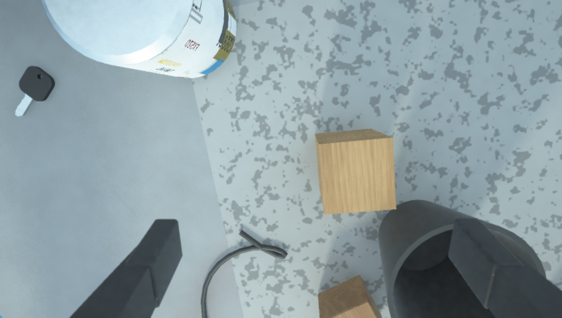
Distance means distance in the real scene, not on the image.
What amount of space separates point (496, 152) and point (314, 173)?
139 millimetres

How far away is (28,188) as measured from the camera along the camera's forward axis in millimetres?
295

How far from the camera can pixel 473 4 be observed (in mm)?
250

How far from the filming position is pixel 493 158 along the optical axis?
267 millimetres

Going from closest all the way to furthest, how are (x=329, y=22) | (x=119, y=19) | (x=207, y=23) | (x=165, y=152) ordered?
(x=119, y=19) < (x=207, y=23) < (x=329, y=22) < (x=165, y=152)

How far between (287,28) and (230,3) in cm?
4.6

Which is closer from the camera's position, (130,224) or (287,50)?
(287,50)

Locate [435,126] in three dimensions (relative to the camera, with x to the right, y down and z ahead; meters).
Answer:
(0.118, -0.024, 0.266)

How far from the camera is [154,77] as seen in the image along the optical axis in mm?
273

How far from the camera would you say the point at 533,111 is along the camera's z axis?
0.853ft

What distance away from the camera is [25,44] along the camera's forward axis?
0.902 ft

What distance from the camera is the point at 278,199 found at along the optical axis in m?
0.28

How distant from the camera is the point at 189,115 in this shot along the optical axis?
0.907 ft

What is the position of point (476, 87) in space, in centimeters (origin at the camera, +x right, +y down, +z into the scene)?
(14.5, -5.3, 25.9)

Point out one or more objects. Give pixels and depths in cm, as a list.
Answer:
- key [34, 88]: 27.7 cm
- can [148, 32]: 16.0 cm
- block [356, 171]: 20.9 cm
- cube [348, 301]: 26.3 cm
- cup [430, 263]: 28.0 cm

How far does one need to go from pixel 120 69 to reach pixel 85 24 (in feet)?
0.39

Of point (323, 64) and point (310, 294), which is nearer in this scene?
point (323, 64)

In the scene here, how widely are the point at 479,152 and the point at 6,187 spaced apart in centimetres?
38.6
